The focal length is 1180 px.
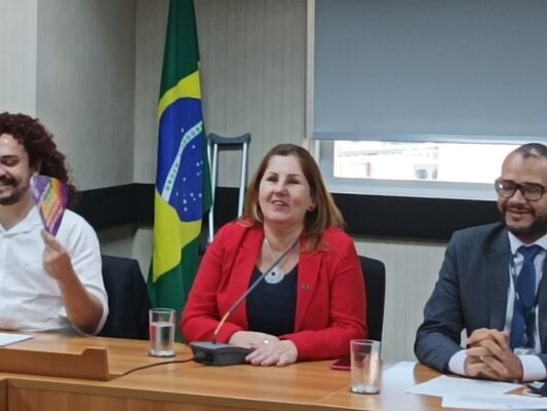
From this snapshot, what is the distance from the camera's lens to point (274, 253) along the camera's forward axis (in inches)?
138

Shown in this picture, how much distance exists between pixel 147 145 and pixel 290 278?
2192mm

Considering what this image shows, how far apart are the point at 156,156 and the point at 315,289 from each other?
2.19m

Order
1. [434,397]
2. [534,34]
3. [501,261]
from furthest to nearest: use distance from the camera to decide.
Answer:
[534,34] > [501,261] > [434,397]

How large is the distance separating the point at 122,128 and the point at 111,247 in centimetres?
54

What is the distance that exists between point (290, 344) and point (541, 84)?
220 centimetres

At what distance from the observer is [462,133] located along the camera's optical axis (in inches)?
196

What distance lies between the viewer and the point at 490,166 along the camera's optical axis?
5.05 meters

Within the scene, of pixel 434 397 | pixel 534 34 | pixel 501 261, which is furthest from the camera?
pixel 534 34

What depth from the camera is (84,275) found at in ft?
11.6

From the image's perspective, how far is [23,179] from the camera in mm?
3682

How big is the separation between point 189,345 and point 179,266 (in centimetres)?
184

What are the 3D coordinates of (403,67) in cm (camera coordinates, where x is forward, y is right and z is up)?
(505, 56, 59)

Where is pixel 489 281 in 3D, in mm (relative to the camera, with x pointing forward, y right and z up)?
(3276, 601, -210)

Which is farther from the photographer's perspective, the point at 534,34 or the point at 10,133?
the point at 534,34

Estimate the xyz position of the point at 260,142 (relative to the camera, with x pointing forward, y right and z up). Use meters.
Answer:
(5.26, -0.06, 0.28)

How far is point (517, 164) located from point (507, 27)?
1806 mm

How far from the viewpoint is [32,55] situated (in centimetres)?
455

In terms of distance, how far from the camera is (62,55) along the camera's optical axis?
4.76 meters

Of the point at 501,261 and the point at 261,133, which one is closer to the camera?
the point at 501,261

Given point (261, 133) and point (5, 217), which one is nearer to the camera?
point (5, 217)

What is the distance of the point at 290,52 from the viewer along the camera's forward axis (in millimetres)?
5199

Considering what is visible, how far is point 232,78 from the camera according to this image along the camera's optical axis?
5.30 metres
